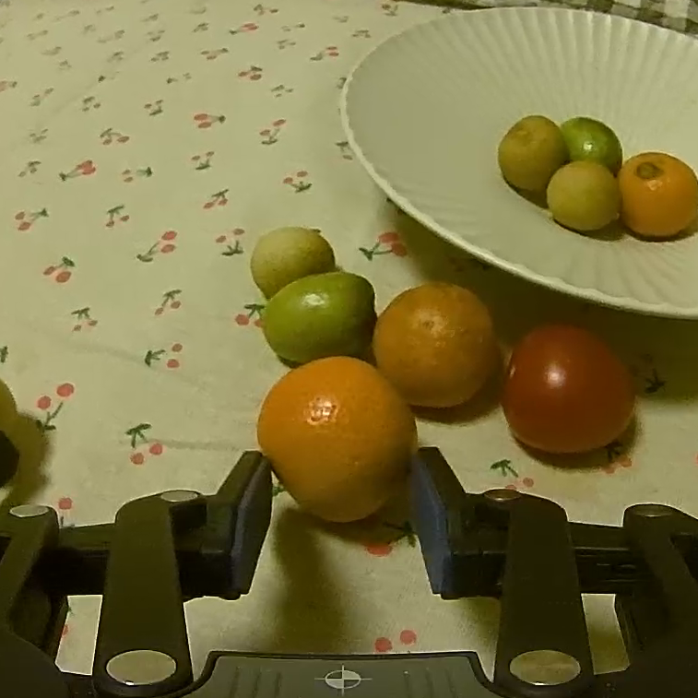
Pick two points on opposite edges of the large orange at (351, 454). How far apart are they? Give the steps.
True size ≈ 4.0 cm
Edges: (291, 371), (388, 504)
Size in the image = √((388 − 291)² + (504 − 371)²) = 165 px
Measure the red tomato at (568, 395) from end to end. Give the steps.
True size ≈ 3.6 cm
Edges: (568, 325), (568, 456)
Size in the image = 456 − 325 = 131 px
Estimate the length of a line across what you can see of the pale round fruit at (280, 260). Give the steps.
True size ≈ 2.7 cm
Edges: (251, 273), (327, 240)
Size in the image = √((327 − 251)² + (273 − 240)²) = 83 px
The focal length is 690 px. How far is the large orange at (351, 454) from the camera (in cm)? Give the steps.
Depth = focal length × true size / size in the image = 690 × 4.0 / 165 = 16.7 cm
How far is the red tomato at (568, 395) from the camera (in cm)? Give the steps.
Depth = focal length × true size / size in the image = 690 × 3.6 / 131 = 19.0 cm
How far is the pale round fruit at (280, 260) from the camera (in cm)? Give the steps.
Depth = focal length × true size / size in the image = 690 × 2.7 / 83 = 22.4 cm
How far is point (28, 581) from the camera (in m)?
0.07
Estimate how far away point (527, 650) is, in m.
0.06
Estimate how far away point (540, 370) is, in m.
0.18
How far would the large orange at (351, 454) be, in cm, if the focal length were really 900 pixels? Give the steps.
Depth = focal length × true size / size in the image = 900 × 4.0 / 165 = 21.8 cm
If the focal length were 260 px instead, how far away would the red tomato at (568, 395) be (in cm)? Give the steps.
Depth = focal length × true size / size in the image = 260 × 3.6 / 131 = 7.1 cm
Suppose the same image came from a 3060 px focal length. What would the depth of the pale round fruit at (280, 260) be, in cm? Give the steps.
Depth = focal length × true size / size in the image = 3060 × 2.7 / 83 = 99.5 cm
